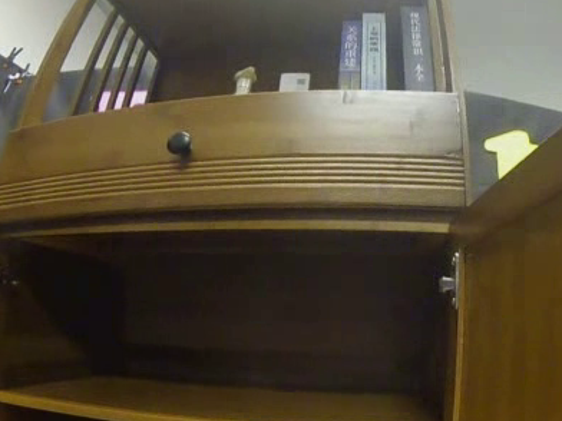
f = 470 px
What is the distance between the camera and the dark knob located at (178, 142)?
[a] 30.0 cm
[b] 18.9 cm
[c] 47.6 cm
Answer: [c] 47.6 cm
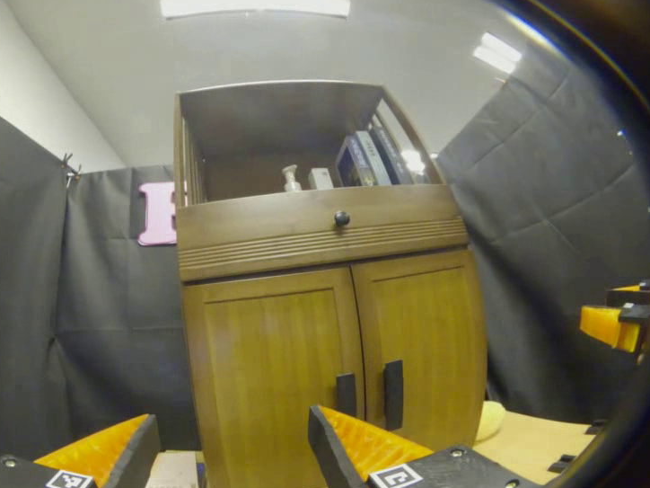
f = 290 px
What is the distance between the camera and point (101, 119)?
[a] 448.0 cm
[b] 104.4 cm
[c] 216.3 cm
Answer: [b] 104.4 cm
